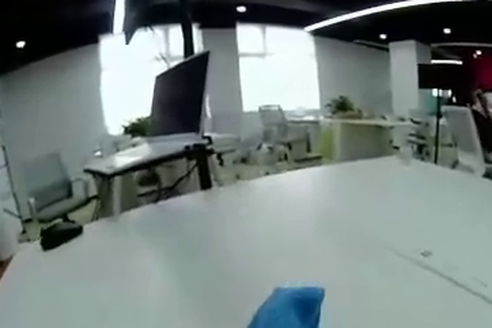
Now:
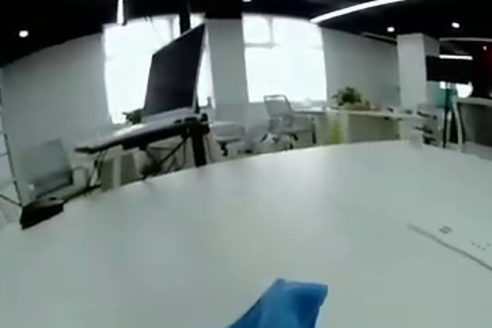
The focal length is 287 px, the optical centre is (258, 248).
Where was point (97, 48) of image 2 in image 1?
[93, 58]
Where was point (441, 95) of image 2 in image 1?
[432, 103]
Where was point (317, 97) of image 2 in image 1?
[310, 105]
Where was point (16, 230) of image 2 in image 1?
[38, 253]
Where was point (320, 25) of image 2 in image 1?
[313, 33]
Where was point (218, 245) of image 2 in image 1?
[235, 271]
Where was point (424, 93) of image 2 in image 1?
[416, 99]
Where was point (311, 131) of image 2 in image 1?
[306, 140]
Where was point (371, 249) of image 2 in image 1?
[362, 272]
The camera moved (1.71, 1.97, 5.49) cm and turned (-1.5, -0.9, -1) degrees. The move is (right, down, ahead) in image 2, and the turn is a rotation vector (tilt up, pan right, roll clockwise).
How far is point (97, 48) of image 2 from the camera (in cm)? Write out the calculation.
In image 1: (93, 58)
Lens distortion: too large to triangulate
Depth by eye: about 301.7 cm
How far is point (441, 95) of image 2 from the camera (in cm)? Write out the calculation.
In image 1: (432, 103)
Lens distortion: too large to triangulate
Depth by eye: about 277.4 cm
